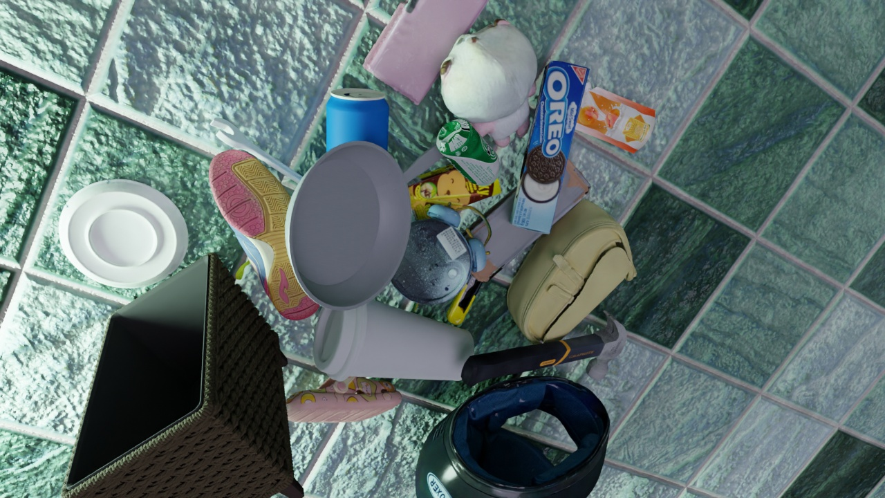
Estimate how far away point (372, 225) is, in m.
0.772
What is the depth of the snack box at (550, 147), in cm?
86.4
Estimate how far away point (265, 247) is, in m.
0.807
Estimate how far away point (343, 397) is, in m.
0.932
